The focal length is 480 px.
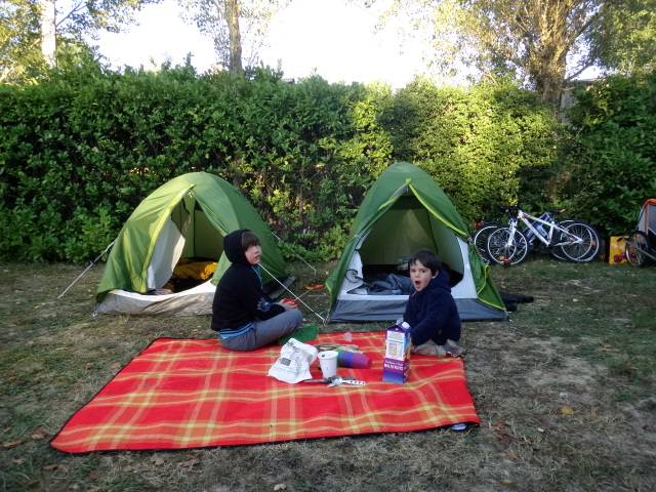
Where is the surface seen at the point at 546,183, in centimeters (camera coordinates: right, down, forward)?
(376, -106, 832)

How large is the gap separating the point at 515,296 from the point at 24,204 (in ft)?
23.9

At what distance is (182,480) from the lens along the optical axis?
8.15ft

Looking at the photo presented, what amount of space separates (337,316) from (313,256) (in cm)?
300

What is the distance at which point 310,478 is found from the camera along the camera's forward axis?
2498 millimetres

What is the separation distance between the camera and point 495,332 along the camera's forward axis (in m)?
4.54

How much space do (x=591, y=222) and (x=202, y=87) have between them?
6660 millimetres

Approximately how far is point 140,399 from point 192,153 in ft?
16.8

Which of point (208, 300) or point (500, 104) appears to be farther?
point (500, 104)

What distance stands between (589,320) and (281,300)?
322cm

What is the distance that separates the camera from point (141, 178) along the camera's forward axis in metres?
7.59

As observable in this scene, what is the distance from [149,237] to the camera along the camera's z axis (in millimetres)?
5316

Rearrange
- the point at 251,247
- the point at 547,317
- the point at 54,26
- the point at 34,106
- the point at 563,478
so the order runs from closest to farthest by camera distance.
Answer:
the point at 563,478 → the point at 251,247 → the point at 547,317 → the point at 34,106 → the point at 54,26

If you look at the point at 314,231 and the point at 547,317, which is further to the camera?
the point at 314,231

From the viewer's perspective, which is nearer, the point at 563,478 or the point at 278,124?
the point at 563,478

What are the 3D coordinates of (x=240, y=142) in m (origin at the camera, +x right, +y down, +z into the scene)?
(-1.39, -1.63, 7.69)

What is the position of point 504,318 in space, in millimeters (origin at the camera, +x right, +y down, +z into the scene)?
(1778, 727, 4875)

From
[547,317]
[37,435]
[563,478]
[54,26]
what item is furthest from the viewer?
[54,26]

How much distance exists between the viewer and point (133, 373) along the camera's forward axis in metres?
3.71

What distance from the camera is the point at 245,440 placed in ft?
9.17

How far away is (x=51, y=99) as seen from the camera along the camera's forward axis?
7.36 meters

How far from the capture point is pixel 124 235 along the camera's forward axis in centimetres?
529

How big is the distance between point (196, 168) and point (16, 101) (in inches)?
110
